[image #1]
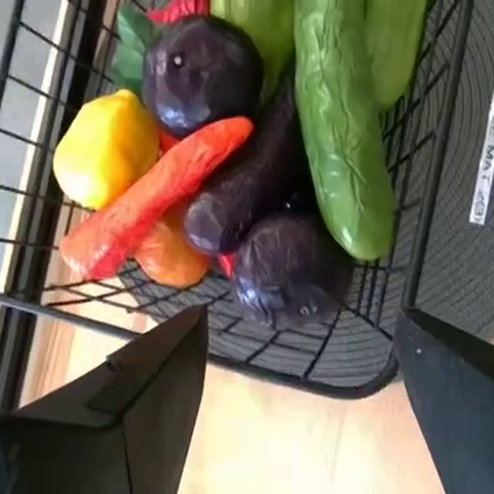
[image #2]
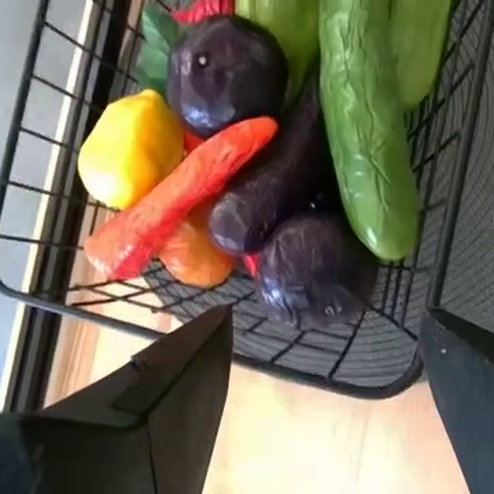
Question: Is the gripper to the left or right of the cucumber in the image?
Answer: Left

